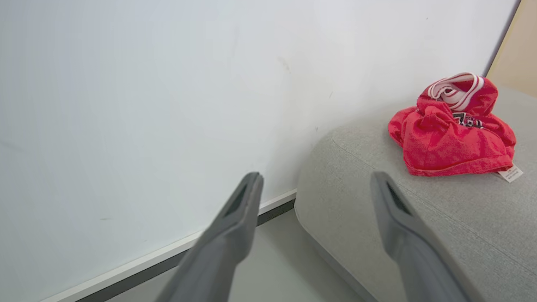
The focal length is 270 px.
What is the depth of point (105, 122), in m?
0.373
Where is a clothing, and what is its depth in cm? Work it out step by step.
Pixel: (453, 137)
Edge pixels: (403, 152), (496, 116)
Apparent span = sqrt((496 - 403)^2 + (152 - 116)^2) = 100 px
Physical span ≈ 15.9 cm
Distance from the camera = focal length * physical span / apparent span = 270 * 15.9 / 100 = 42.9 cm
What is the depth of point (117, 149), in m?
0.402
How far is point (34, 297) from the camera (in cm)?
41.8
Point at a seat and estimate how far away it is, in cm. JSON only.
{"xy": [505, 235], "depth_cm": 35.0}
